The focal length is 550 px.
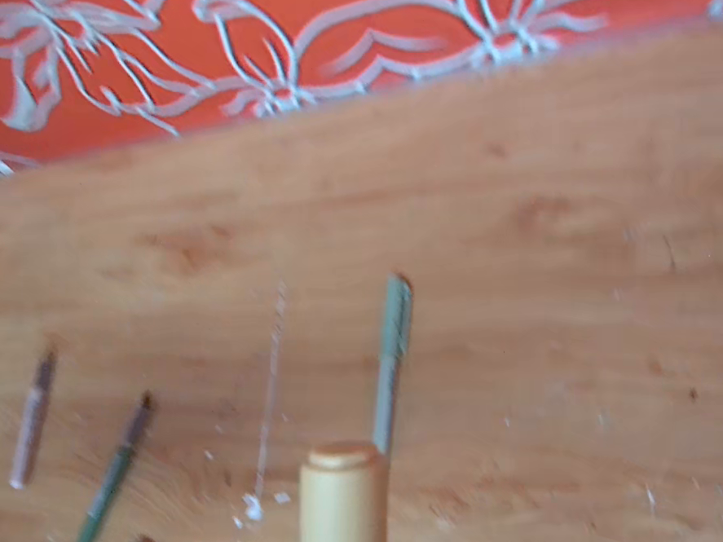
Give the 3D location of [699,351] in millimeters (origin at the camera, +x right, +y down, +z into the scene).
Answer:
(187, 43, 308)

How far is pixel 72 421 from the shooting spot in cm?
45.6

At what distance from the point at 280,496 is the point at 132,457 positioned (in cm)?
13.9

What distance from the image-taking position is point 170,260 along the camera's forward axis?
1.705ft

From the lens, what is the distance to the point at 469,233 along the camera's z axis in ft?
1.340

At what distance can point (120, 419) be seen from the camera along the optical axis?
438mm

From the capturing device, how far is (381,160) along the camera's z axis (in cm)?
48.3

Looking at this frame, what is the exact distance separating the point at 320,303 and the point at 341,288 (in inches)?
0.77

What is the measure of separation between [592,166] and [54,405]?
482 millimetres

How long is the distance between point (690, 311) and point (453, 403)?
0.477 ft

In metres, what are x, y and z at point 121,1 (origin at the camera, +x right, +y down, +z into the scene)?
(-0.237, -0.246, 0.543)

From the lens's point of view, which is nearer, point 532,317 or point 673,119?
point 532,317

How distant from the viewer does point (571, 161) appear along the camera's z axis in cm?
40.9

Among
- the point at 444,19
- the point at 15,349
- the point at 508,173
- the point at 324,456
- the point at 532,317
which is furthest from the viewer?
the point at 15,349

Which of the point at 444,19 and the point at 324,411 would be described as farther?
the point at 444,19

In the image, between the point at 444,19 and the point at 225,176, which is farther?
the point at 225,176

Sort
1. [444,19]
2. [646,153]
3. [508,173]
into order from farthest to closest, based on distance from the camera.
[444,19], [508,173], [646,153]

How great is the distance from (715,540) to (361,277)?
262mm

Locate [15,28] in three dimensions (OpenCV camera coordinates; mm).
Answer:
(-371, -242, 588)

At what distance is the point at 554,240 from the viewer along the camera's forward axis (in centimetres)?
37.9

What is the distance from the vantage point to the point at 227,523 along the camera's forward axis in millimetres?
354

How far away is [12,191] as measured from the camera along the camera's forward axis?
0.722m

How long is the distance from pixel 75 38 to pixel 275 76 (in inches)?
8.61
